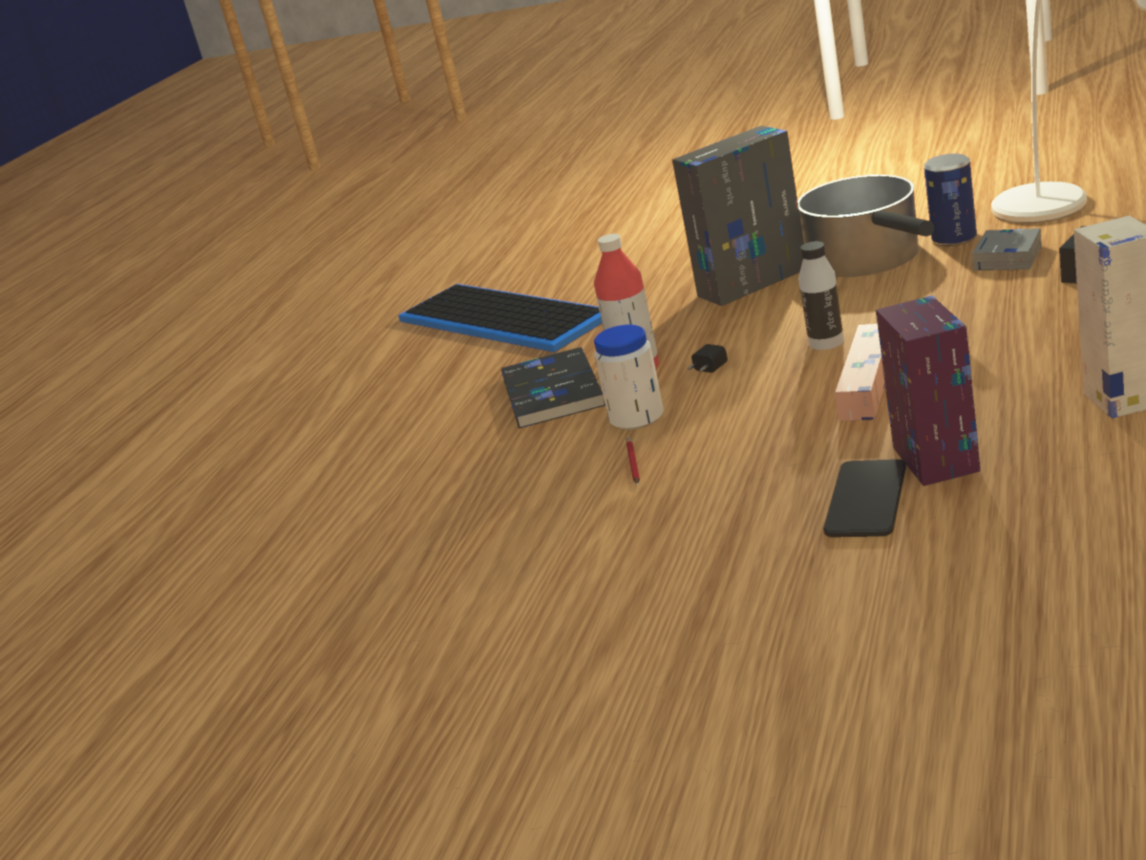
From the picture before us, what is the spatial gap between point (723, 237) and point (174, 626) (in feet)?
3.090

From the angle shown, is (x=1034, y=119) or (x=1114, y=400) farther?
(x=1034, y=119)

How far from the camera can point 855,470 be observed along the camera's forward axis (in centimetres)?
159.0

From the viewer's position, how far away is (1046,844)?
3.498 ft

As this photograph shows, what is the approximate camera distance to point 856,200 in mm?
2210

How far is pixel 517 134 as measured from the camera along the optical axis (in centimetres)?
323.7

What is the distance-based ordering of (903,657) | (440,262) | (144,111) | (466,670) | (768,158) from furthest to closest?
(144,111) > (440,262) > (768,158) > (466,670) > (903,657)

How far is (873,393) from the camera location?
5.563 ft

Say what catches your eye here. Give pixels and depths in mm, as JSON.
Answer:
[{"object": "jar", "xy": [627, 376], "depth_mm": 1772}, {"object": "phone", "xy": [865, 499], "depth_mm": 1532}]

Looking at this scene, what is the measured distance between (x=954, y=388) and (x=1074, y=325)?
1.300ft

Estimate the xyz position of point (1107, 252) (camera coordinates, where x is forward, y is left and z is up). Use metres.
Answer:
(1.503, -0.556, 0.184)

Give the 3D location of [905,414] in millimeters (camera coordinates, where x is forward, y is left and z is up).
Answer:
(1541, -355, 17)

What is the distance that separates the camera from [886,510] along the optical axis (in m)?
1.503

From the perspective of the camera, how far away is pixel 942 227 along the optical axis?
211.2 cm

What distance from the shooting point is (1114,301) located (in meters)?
1.528

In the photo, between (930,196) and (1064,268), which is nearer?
(1064,268)

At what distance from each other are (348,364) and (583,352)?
40.9 cm

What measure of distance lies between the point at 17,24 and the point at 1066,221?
329.2 cm
